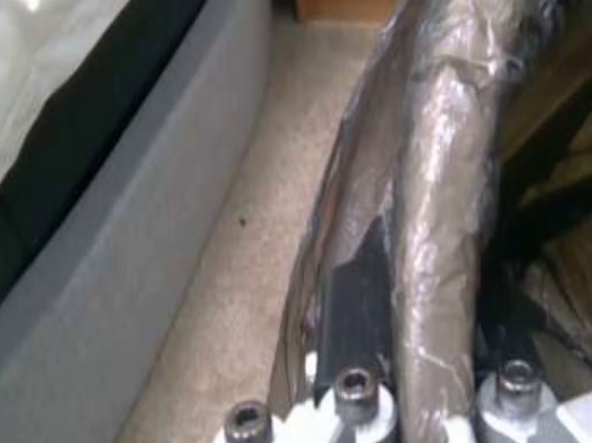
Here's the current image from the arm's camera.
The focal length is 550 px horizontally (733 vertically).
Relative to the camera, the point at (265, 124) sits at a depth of 0.98 meters.
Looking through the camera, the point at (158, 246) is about 0.70 meters away.
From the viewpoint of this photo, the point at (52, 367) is 0.55 meters away.
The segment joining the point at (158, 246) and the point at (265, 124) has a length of 0.34 meters.
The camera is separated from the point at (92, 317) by 0.60 meters.
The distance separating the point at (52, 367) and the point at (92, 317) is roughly 0.06 meters.
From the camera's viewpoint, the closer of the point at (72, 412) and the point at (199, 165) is the point at (72, 412).
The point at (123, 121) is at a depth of 0.66 meters.
